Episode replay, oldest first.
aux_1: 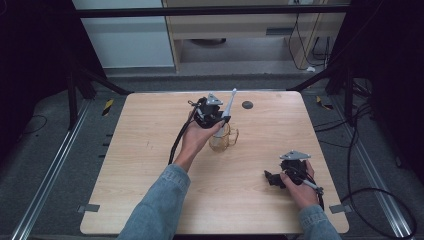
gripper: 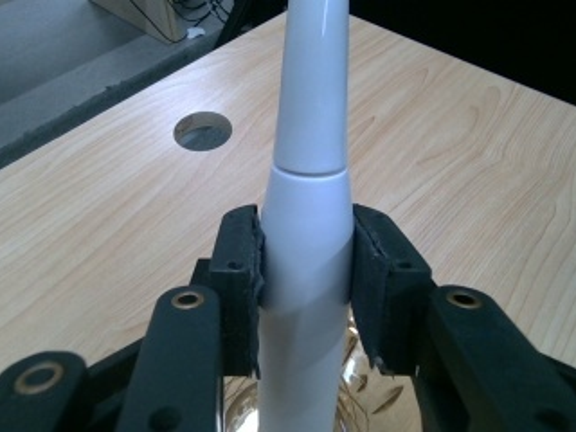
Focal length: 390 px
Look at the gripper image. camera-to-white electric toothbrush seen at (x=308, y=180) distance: 83 millimeters
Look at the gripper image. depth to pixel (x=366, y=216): 98 millimeters
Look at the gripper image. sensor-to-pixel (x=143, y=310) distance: 231 millimeters
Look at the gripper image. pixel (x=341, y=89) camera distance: 82 millimeters
